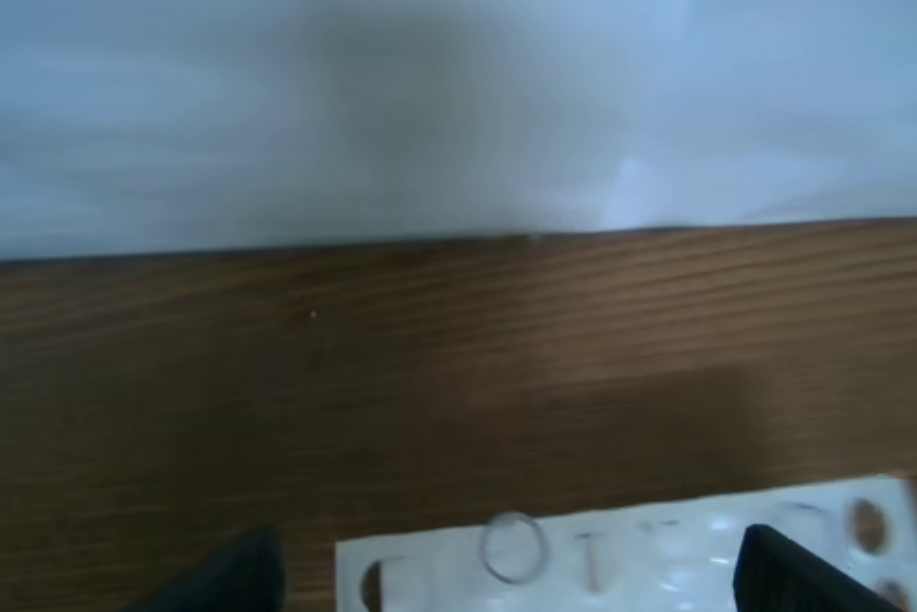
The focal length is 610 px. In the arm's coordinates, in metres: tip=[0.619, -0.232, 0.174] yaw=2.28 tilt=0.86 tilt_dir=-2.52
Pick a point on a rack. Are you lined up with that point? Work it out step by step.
Rack: at (670, 581)
Going straight down, the gripper lands at: (491, 572)
Gap right in the picture ≈ 0.052 m
Gap up in the picture ≈ 0.000 m
Picture right, in the arm's axes = (cos(yaw), sin(yaw)) = (cos(2.28), sin(2.28)) = (-0.651, 0.759)
Picture up, in the arm's axes = (-sin(yaw), cos(yaw)) = (-0.759, -0.651)
Move = gap right · picture right + gap up · picture up = 0.052 · (-0.651, 0.759) + 0.000 · (-0.759, -0.651) = (-0.034, 0.039) m
New position = tip + move = (0.619, -0.232) + (-0.034, 0.039) = (0.585, -0.193) m
Length of the move = √((-0.034)² + 0.039²) = 0.052 m
Lined up (within 0.02 m)? 0.052 ≥ 0.02, so no
